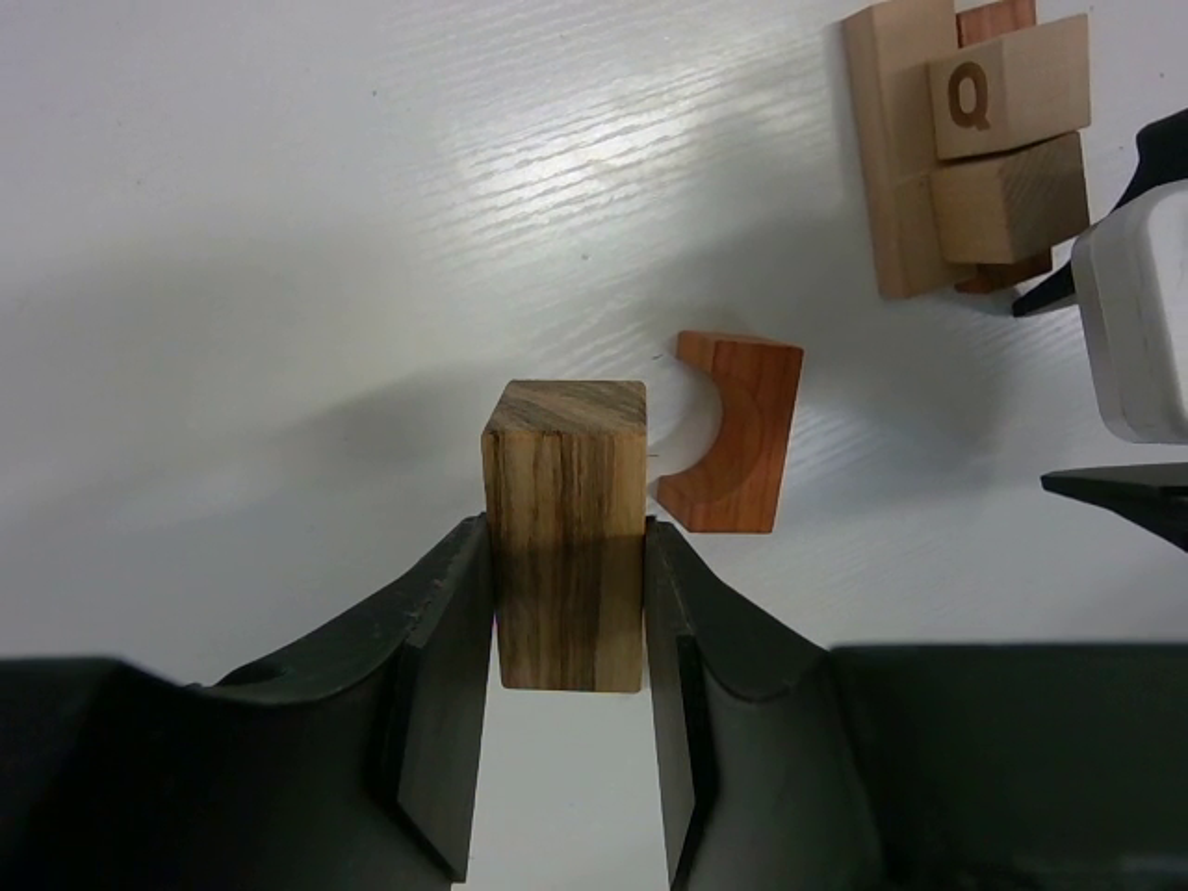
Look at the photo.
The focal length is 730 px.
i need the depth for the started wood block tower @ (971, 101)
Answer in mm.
211 mm

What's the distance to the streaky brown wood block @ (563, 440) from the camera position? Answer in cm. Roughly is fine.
13 cm

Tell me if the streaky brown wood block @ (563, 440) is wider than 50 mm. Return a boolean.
false

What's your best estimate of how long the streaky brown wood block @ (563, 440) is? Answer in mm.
63 mm

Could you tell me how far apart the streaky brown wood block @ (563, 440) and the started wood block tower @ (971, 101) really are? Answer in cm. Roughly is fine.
17 cm

